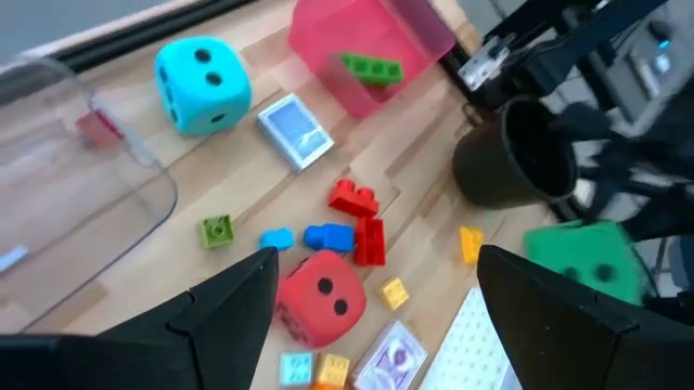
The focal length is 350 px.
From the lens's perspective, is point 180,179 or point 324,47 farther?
point 324,47

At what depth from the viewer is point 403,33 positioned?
66.1cm

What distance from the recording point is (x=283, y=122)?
1.523ft

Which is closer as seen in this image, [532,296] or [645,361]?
[645,361]

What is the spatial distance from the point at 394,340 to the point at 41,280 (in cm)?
38.2

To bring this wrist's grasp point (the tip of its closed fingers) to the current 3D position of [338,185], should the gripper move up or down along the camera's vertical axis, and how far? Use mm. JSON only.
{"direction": "up", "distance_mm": 36}

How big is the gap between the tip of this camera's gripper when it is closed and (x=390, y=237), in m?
0.41

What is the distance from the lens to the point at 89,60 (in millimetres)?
378

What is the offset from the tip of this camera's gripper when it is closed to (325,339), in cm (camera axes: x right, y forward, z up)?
(-3.4, 24.5, -12.4)

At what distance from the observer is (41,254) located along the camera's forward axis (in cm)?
32.4

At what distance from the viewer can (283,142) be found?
0.46 m

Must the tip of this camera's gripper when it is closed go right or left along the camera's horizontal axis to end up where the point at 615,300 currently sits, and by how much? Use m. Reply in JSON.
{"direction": "right", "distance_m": 0.043}

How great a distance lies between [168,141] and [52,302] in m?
0.19

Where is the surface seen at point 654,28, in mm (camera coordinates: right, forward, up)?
(1010, 1155, 563)

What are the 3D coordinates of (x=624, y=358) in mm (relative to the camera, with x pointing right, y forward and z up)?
(45, 58, -26)

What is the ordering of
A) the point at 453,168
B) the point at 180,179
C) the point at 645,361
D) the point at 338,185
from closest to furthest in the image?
1. the point at 645,361
2. the point at 180,179
3. the point at 338,185
4. the point at 453,168

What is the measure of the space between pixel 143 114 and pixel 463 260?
1.639 ft

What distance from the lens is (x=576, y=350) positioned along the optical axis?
0.07m

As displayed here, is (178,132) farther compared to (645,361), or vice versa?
(178,132)

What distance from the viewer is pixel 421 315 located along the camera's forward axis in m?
0.51

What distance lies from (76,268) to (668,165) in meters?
0.54

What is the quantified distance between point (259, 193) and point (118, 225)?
15.4 centimetres

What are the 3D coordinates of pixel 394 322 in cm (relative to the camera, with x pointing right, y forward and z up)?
(5.9, 46.7, -16.5)

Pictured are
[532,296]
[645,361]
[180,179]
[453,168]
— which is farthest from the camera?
[453,168]

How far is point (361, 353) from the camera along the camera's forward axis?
448 mm

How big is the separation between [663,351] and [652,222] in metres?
0.76

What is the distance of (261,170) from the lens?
0.45m
